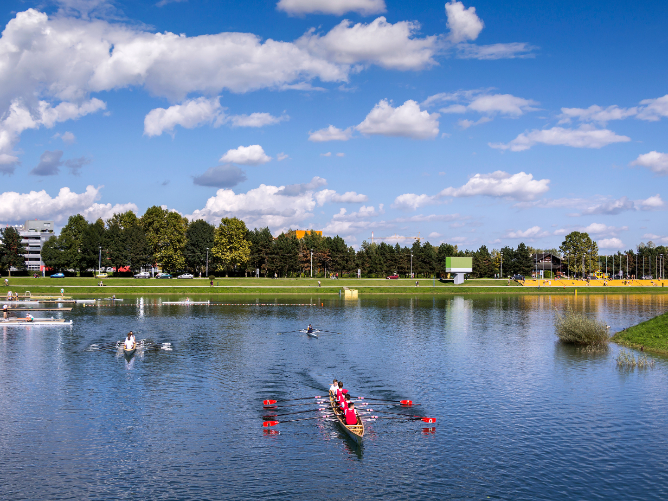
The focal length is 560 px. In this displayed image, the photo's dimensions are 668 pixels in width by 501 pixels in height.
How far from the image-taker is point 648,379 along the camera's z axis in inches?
1653

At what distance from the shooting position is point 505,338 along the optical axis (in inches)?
2510

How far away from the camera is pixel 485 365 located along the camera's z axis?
4809 centimetres

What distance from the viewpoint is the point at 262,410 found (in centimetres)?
3339

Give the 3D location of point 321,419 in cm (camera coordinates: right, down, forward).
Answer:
(-72, 972, 3198)

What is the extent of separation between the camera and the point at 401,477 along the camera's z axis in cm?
2391

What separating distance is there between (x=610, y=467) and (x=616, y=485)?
6.45ft

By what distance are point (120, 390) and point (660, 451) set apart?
1243 inches

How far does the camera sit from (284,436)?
28937 mm

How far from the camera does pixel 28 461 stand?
2450 cm

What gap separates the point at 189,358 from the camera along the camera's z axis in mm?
49249

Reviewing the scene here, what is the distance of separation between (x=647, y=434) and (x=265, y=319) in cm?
5614

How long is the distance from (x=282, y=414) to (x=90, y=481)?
12103mm

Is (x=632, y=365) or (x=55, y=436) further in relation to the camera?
(x=632, y=365)

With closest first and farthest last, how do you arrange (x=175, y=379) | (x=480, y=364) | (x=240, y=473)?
(x=240, y=473) → (x=175, y=379) → (x=480, y=364)

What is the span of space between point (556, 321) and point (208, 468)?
52261 millimetres

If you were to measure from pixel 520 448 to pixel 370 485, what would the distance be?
8812 mm

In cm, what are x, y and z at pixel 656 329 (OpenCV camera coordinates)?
(3362, 822, 5942)

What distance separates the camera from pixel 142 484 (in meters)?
22.5

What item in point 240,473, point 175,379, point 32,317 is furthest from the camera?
point 32,317

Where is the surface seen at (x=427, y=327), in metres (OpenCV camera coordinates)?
(12.19, 10.13, 73.43)

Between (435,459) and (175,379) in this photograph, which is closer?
(435,459)

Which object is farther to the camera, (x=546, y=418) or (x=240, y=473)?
(x=546, y=418)
